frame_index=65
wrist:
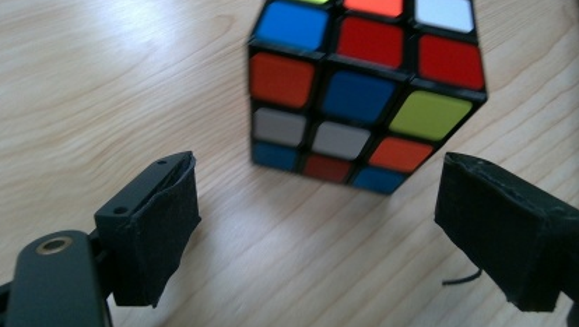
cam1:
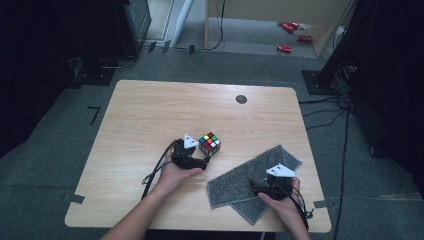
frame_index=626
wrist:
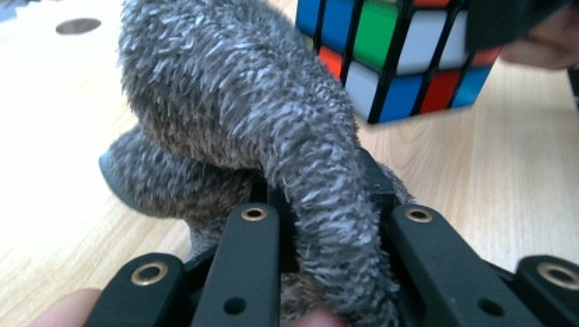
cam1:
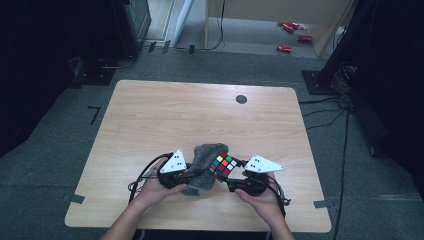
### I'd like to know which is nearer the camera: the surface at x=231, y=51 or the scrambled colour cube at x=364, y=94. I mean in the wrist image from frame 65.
The scrambled colour cube at x=364, y=94.

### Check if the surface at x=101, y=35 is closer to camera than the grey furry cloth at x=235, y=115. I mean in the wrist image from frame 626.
Nope.

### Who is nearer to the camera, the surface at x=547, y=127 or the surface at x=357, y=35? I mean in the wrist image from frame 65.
The surface at x=357, y=35.

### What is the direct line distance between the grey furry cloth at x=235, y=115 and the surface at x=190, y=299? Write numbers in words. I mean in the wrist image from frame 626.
Five centimetres.

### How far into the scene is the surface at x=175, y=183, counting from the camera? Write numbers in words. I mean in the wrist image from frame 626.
Ten centimetres.

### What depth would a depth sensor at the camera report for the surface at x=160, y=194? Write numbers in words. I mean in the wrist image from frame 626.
Ten centimetres.

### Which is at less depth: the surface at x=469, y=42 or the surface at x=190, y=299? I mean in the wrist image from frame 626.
The surface at x=190, y=299.

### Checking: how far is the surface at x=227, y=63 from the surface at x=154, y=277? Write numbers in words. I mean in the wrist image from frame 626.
Five centimetres.

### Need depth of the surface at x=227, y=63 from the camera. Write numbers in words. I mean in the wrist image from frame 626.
Eight centimetres.

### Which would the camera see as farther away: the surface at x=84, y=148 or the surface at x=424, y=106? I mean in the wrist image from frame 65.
The surface at x=84, y=148.

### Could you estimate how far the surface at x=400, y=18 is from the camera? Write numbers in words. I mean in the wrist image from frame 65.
Seven centimetres.

